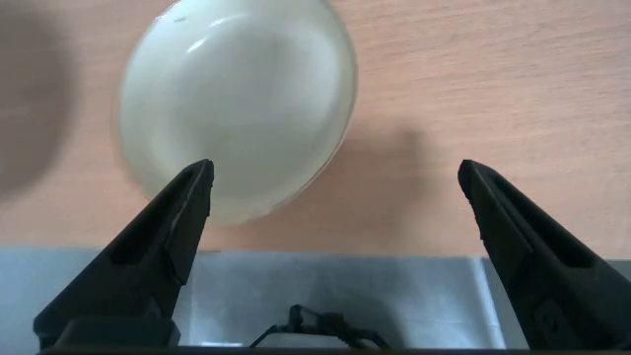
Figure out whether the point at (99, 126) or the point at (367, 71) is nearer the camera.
The point at (367, 71).
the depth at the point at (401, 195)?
Approx. 20.2 cm.
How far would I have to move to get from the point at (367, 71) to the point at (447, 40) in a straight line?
Approx. 5.4 cm.
